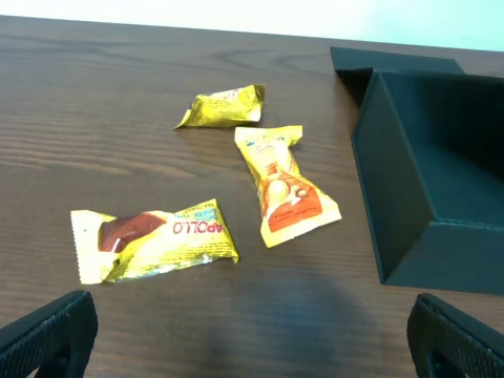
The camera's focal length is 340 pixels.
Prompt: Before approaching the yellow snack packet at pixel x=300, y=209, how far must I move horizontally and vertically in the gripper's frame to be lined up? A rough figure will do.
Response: Right by 4 cm, then down by 6 cm

